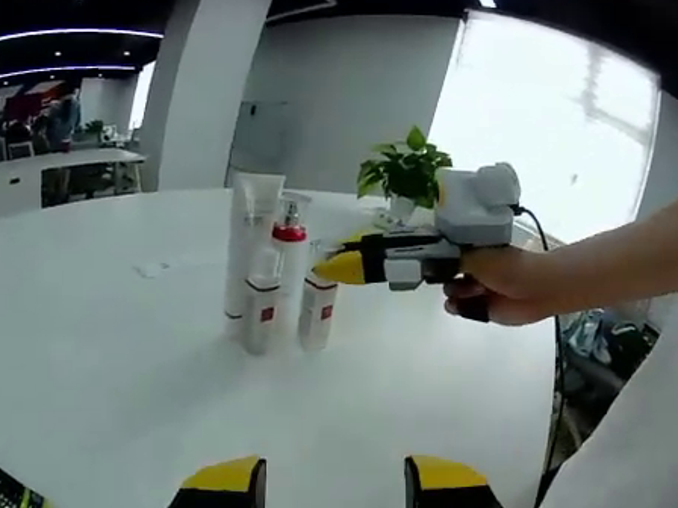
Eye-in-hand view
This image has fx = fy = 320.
Would you say the surface at (311, 74) is behind the surface at (212, 325), depth-wise, from the camera's view? (Y/N)

Y

Depth to the surface at (494, 77), please.

2077 millimetres

Give the depth of the surface at (211, 213) relative to the camera.

795 millimetres

What's the as-the-crow-flies distance from the surface at (492, 396) to the surface at (494, 77)?

2597 millimetres

Guess how far the surface at (306, 489) is from the lens.

189 millimetres

Range to the surface at (492, 396)?

353 millimetres

Say the depth of the surface at (436, 280).

275 millimetres

